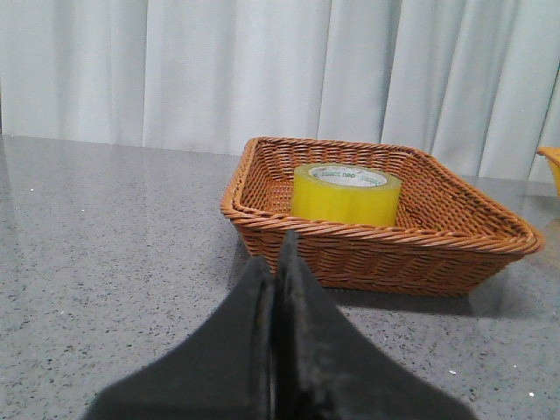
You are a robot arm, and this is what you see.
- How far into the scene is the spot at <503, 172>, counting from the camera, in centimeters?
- 80.3 centimeters
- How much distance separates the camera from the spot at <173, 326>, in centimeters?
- 28.3 centimeters
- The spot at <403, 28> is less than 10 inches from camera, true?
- no
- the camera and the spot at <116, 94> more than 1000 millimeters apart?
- no
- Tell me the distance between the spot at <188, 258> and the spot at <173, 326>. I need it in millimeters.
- 101 millimeters
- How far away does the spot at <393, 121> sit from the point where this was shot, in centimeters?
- 76.5 centimeters
